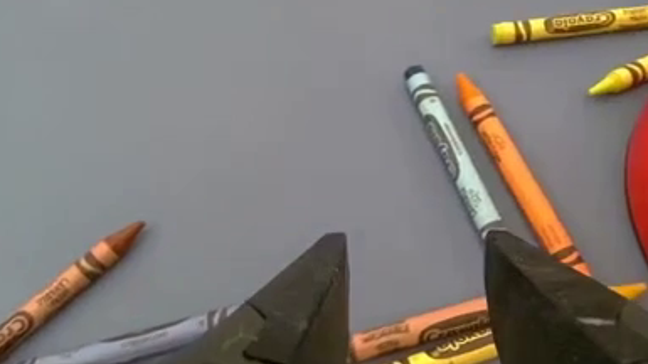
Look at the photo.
- Which way, right or left, is the wrong direction to pan the camera to centre the orange crayon at (37, 310)?
- right
- If every pixel's x is replaced by the image width minus x, which side of the orange crayon at (37, 310) does the blue crayon at (441, 133) land on, right or left?
- left
- If the robot grabbed at the view's centre and missed the blue crayon at (441, 133), which way should the next attempt move, right or left?
- right
